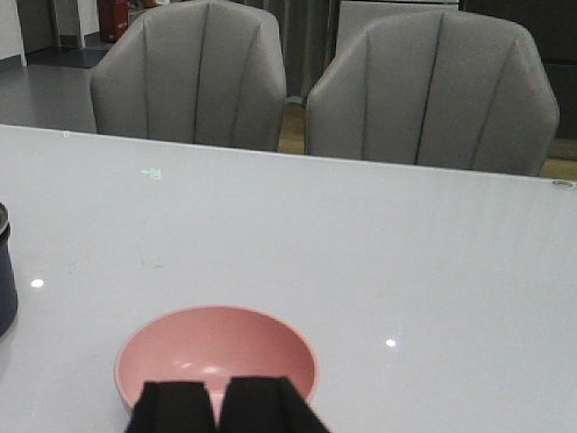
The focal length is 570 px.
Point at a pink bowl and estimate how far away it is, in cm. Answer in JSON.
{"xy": [202, 343], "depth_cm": 43.4}
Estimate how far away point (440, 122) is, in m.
1.22
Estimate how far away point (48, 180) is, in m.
0.82
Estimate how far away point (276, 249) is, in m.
0.64
